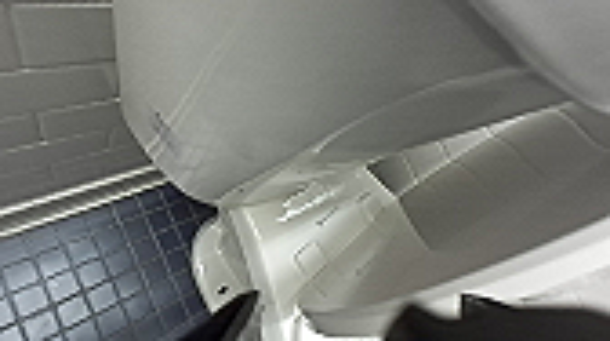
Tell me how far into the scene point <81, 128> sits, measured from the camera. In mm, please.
451 millimeters
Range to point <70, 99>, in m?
0.380 meters
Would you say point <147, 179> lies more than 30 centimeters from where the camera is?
yes
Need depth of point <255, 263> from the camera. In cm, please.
40.5 centimeters
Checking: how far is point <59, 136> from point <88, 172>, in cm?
15.8 centimeters
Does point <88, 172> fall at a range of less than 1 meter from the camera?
yes
